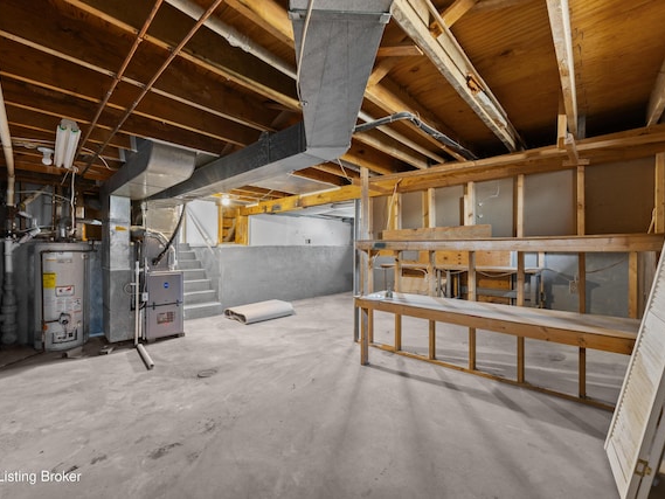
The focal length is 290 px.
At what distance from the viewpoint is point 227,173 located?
269cm

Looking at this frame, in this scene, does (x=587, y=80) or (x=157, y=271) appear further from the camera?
(x=157, y=271)

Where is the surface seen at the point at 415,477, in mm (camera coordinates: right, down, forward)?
(408, 1136, 1472)

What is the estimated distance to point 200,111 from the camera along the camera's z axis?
2.37m

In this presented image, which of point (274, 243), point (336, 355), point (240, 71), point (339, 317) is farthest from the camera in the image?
point (274, 243)

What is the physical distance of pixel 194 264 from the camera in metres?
5.32

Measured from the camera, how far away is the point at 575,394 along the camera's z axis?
90.2 inches

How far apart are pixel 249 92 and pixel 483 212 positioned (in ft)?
10.5

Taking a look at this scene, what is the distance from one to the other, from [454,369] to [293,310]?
3.20m

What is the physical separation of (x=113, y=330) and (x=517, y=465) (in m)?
4.10

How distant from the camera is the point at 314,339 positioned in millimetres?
3688

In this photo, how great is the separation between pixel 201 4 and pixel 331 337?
11.2 ft

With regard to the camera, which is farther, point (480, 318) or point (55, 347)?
point (55, 347)

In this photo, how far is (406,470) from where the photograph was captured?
1.52 m

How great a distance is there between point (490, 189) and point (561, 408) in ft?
8.66

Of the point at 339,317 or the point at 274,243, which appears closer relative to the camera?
the point at 339,317

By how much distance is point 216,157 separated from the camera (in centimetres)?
298

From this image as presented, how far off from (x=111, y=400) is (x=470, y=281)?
3232mm

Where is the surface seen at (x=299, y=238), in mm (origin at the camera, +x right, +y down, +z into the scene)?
(-816, -255, 7043)

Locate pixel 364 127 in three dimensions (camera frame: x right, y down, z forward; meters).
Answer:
(0.23, -0.90, 2.17)

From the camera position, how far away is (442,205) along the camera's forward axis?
4.21 meters

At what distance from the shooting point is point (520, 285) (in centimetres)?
256

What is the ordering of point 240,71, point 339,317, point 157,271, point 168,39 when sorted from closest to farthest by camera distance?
point 168,39 → point 240,71 → point 157,271 → point 339,317
